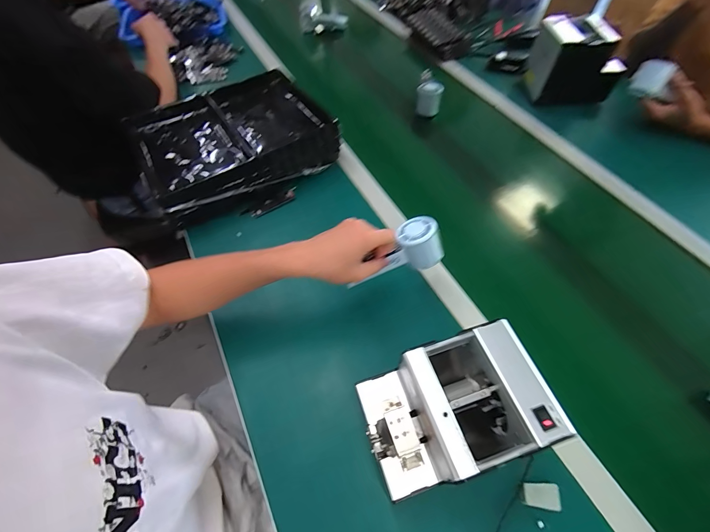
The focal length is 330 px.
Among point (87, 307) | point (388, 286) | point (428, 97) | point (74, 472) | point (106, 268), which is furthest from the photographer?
point (428, 97)

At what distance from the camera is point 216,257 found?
43.4 centimetres

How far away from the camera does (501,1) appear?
4.003 feet

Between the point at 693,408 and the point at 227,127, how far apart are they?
117.2 cm

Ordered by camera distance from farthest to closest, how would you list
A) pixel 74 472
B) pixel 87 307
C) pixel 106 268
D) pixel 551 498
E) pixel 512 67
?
pixel 512 67
pixel 551 498
pixel 106 268
pixel 87 307
pixel 74 472

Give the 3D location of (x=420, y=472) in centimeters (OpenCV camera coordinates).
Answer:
(6.9, 21.8, 34.7)

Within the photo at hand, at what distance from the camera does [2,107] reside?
85.3 cm

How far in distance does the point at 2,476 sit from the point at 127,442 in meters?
0.10

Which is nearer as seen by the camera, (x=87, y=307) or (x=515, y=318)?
(x=87, y=307)

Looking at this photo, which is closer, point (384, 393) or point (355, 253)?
point (384, 393)

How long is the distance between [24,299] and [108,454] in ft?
0.45

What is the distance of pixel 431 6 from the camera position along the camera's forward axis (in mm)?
1066

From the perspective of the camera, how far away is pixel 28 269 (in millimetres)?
276

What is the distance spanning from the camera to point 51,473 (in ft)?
0.67

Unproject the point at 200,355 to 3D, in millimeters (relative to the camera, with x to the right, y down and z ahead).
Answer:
(-581, 334, 1230)

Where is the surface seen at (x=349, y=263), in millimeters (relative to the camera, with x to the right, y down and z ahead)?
(-8, -3, 433)

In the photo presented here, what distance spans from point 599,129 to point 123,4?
1525 mm

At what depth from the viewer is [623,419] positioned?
0.76 meters

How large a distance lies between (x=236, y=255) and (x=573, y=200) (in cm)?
109.7

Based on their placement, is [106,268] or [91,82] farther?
[91,82]

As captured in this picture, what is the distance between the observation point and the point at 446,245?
910 mm

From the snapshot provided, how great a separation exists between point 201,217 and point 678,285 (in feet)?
3.50

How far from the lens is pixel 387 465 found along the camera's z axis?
13.87 inches
